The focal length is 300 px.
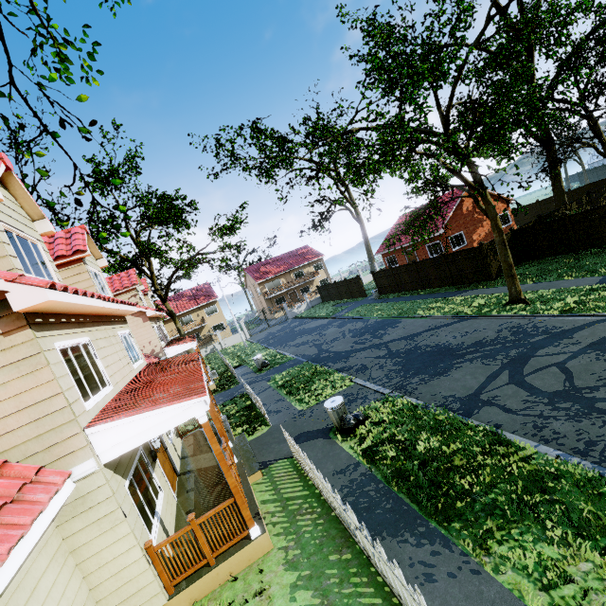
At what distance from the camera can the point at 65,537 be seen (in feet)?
16.5

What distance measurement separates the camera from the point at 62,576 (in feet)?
15.4

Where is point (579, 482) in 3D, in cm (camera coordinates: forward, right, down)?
(520, 476, 308)

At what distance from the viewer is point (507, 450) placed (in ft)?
21.1

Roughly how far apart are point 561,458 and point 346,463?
180 inches

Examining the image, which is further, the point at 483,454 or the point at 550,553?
the point at 483,454

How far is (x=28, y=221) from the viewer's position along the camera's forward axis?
6898 mm

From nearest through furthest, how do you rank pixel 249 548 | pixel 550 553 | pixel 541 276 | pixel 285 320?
pixel 550 553 < pixel 249 548 < pixel 541 276 < pixel 285 320

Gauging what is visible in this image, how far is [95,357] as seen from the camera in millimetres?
7320

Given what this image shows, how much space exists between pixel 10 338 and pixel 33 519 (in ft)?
9.05

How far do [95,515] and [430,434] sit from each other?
24.2ft

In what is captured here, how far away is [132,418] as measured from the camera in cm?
548

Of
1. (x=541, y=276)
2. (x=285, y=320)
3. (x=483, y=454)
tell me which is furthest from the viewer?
(x=285, y=320)

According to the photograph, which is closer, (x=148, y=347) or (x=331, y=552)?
(x=331, y=552)

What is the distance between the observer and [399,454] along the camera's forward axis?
7398 mm

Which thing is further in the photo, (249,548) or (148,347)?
(148,347)

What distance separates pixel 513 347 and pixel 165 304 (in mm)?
32329

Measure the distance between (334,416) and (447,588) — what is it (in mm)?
5107

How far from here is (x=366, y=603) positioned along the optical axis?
4645 mm

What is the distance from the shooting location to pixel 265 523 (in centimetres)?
698

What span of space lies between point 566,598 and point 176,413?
628 centimetres

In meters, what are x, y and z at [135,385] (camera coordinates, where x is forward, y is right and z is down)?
(8.16, -4.50, 2.23)

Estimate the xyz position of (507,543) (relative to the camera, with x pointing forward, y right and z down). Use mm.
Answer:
(4715, 3175, 3750)
